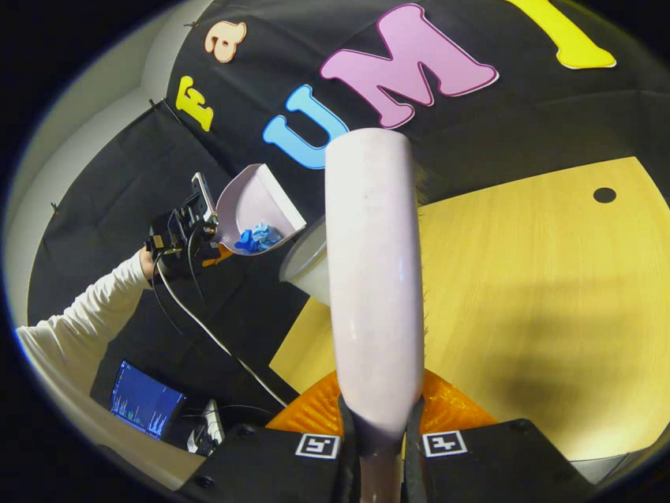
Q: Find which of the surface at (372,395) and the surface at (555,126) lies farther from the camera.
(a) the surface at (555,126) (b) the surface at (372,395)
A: (a) the surface at (555,126)
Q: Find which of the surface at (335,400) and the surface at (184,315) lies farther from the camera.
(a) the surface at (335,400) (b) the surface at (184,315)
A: (b) the surface at (184,315)
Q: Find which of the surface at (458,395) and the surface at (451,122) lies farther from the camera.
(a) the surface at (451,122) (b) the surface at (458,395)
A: (a) the surface at (451,122)
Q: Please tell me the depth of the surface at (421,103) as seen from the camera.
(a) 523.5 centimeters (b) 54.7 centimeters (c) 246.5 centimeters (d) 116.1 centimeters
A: (b) 54.7 centimeters
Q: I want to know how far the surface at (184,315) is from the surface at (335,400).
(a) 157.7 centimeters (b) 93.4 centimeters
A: (a) 157.7 centimeters
